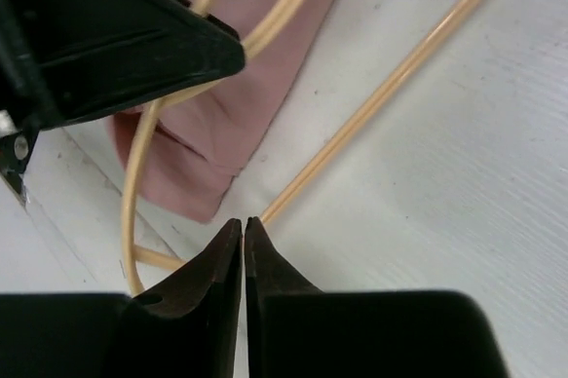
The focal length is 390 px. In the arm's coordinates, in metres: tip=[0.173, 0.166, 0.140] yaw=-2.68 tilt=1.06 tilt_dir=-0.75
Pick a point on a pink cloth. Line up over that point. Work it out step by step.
Pink cloth: at (208, 136)
Spot straight below the gripper: (349, 217)
Offset right in the picture ≈ -0.085 m
Offset up in the picture ≈ 0.056 m
Picture right, in the arm's axes = (cos(yaw), sin(yaw)) = (cos(-2.68), sin(-2.68)) = (-0.895, -0.445)
Picture up, in the arm's axes = (-sin(yaw), cos(yaw)) = (0.445, -0.895)
Move = offset right × picture right + offset up × picture up = -0.085 × (-0.895, -0.445) + 0.056 × (0.445, -0.895) = (0.101, -0.012) m
New position = tip + move = (0.173, 0.166) + (0.101, -0.012) = (0.274, 0.154) m
Length of the move = √(0.101² + (-0.012)²) = 0.102 m
Already lined up (within 0.02 m)? 0.102 ≥ 0.02, so no
